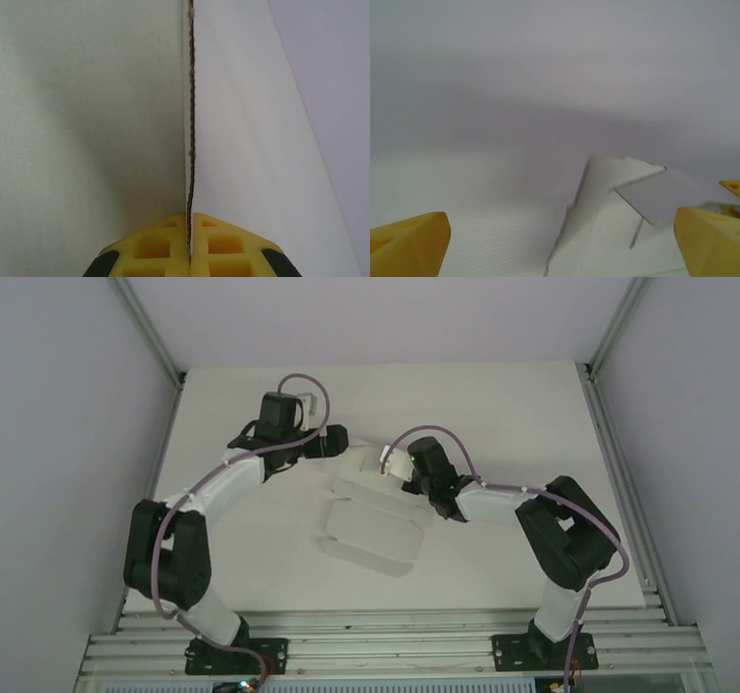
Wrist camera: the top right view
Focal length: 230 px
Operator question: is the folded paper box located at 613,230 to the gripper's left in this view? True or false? false
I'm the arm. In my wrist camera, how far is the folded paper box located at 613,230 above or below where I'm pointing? down: 124 mm
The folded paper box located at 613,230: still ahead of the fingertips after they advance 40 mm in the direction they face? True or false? true
